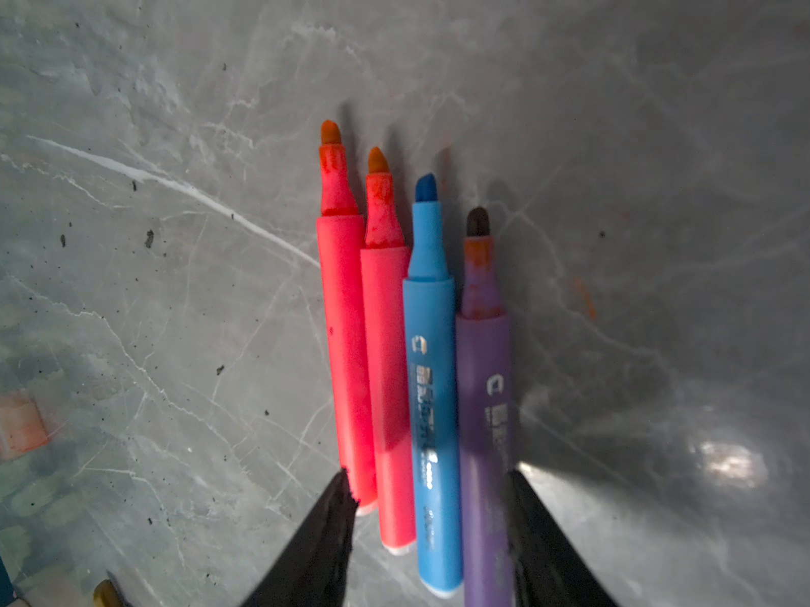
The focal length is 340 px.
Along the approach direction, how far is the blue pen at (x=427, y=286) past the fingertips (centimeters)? 2.1 centimeters.
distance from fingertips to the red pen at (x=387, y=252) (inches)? 2.5 inches.
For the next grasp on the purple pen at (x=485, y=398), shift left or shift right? Right.
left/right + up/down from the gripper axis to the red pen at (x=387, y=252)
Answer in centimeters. Left 0.9 centimeters, then up 5.4 centimeters.
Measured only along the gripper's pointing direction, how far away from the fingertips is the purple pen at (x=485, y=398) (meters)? 0.009 meters.
